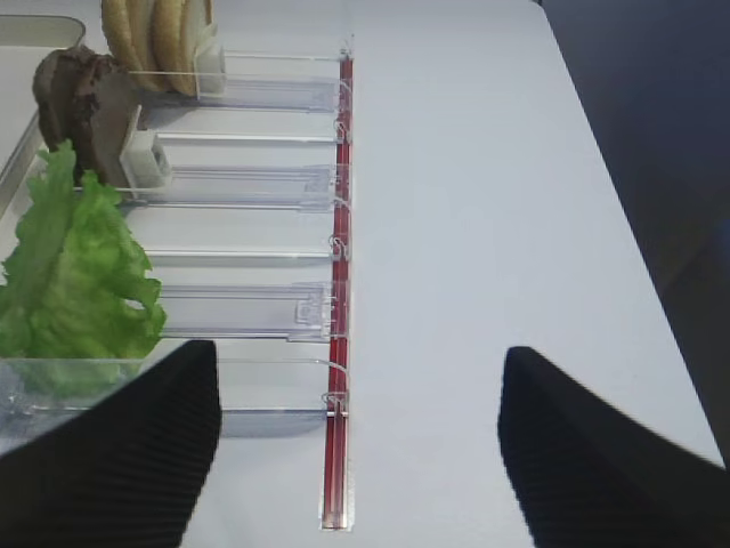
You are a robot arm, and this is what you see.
I'd like to know which is nearer the camera: the surface at x=252, y=66 or the lettuce at x=74, y=270. Tell me briefly.
Answer: The lettuce at x=74, y=270, I think.
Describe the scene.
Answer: A clear plastic rack with several slots sits on a pale tabletop, holding green lettuce, brown patty-like pieces and bread-like slices toward the left. Two dark gripper fingers reach in from the bottom of the view. The right side of the table is empty, with a dark area beyond its edge.
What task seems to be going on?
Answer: Assembling a sandwich or burger
How far does the surface at x=13, y=341 lie from the point of view of this shot? Tell me briefly.
Answer: The surface at x=13, y=341 sits about 26.0 cm away.
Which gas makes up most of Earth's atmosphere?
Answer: Nitrogen
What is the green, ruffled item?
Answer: Lettuce
Which object lies further away from the lens, the surface at x=286, y=230 or the surface at x=233, y=530? Tell me briefly.
Answer: The farther one is the surface at x=286, y=230.
